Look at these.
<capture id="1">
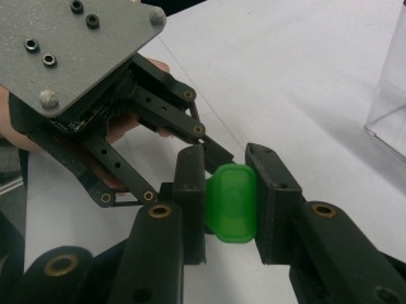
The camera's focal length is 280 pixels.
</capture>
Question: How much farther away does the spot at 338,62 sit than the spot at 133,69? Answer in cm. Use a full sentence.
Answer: The extra depth of the spot at 338,62 over the spot at 133,69 is 12.3 cm.

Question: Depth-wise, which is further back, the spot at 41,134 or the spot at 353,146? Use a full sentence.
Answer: Seen from the camera, of the spot at 41,134 and the spot at 353,146 the further one is the spot at 353,146.

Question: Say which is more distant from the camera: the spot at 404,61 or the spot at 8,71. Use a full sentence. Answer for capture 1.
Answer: Between the spot at 404,61 and the spot at 8,71, the greater distance from the camera belongs to the spot at 404,61.

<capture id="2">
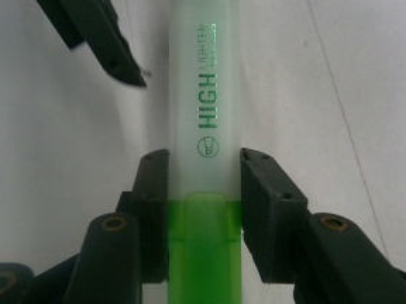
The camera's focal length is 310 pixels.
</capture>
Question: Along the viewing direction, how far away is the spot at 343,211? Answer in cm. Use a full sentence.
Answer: From where the picture was taken, the spot at 343,211 is about 14.0 cm away.

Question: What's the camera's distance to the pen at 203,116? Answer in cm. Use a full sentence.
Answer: The pen at 203,116 has a depth from the camera of 8.6 cm.

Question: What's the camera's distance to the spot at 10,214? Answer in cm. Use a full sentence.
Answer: The spot at 10,214 is at a depth of 12.6 cm.

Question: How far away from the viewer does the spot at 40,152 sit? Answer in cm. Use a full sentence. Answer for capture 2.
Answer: The estimated depth of the spot at 40,152 from the camera is 13.3 cm.

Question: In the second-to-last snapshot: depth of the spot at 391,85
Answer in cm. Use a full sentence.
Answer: The spot at 391,85 is at a depth of 18.7 cm.

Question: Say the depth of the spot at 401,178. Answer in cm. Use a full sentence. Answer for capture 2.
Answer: The estimated depth of the spot at 401,178 from the camera is 14.6 cm.

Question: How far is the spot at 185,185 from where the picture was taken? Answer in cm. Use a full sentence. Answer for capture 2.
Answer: The distance between the lens and the spot at 185,185 is 8.4 cm.

